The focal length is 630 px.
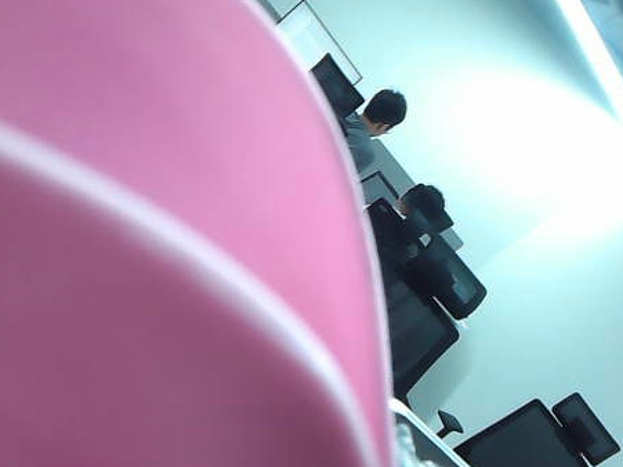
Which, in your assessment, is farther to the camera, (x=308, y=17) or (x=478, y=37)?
(x=478, y=37)

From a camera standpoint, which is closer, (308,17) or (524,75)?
(308,17)

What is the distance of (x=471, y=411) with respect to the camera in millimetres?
3899

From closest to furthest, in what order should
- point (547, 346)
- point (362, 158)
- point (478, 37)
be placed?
point (362, 158) → point (547, 346) → point (478, 37)

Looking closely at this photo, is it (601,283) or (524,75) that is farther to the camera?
(524,75)

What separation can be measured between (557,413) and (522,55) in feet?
8.53

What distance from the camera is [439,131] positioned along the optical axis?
14.663 ft

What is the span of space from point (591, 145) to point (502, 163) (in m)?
0.65

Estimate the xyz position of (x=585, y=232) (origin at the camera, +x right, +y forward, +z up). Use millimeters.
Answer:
(1848, 4161, 4)

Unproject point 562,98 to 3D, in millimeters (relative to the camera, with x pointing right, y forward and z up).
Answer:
(1797, 4384, 963)

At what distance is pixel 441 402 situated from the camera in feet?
13.45

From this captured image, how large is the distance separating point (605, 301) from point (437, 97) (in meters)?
1.77

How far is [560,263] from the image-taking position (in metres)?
4.14

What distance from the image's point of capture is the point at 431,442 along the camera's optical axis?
0.60 m

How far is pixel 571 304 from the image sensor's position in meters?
3.89

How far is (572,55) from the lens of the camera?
432.1cm

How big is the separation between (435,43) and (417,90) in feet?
1.12

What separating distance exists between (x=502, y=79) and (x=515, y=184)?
768 mm

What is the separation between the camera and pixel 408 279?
2180 millimetres

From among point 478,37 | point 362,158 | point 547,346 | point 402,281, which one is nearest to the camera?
point 402,281

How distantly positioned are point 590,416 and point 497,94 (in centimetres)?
246.3

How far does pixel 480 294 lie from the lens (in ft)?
6.92

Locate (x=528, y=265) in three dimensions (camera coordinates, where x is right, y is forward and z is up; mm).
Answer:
(1515, 4323, -227)
